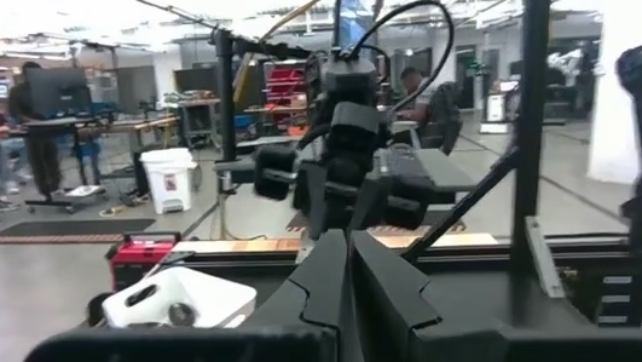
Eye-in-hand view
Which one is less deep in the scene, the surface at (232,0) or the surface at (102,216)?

surface at (102,216)

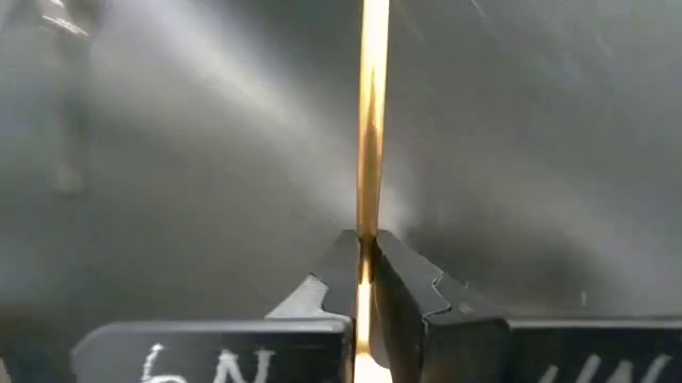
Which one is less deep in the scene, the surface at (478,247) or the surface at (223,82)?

surface at (478,247)

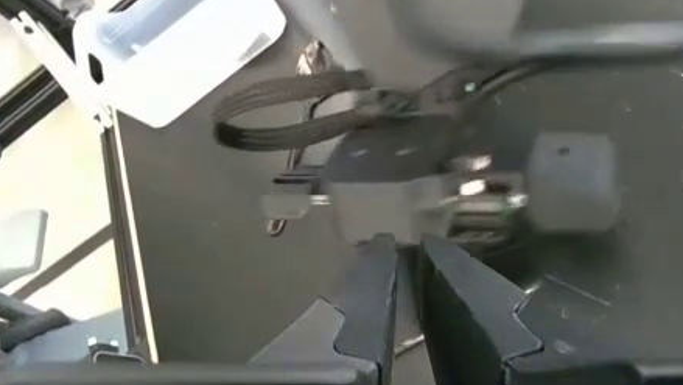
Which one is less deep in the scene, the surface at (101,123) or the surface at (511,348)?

surface at (511,348)

